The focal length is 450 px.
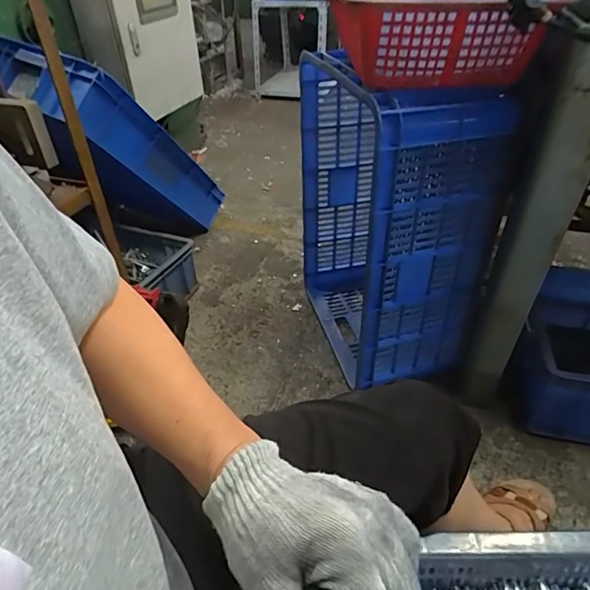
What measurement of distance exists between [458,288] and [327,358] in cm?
36.0

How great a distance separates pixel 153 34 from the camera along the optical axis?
4.913 feet

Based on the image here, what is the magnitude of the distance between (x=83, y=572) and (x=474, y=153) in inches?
27.20

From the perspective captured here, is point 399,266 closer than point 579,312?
Yes

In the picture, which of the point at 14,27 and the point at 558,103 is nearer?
the point at 558,103

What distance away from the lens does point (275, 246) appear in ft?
4.907

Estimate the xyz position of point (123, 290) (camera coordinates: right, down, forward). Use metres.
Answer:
(-0.126, -0.003, 0.332)

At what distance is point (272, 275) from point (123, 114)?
1.915 feet

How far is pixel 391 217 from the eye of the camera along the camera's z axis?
0.691 metres

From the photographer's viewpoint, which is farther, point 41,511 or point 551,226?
point 551,226

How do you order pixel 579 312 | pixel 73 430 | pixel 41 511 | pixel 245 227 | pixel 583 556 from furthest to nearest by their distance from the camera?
pixel 245 227 > pixel 579 312 > pixel 583 556 > pixel 73 430 > pixel 41 511

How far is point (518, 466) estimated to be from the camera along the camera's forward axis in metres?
0.845

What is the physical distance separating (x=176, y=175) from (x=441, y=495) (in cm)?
116.5

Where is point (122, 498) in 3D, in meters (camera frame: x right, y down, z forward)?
(-0.084, 0.100, 0.221)

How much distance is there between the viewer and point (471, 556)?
1.234ft

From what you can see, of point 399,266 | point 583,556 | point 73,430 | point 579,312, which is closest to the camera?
point 73,430

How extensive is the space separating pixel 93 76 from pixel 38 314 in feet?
3.149

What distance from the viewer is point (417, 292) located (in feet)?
2.729

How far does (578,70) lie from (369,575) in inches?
23.75

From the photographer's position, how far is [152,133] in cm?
113.8

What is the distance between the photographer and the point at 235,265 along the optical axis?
141.3cm

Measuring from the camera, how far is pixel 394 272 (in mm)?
791

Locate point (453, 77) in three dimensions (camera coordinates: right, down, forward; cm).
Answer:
(23.0, -31.7, 65.8)
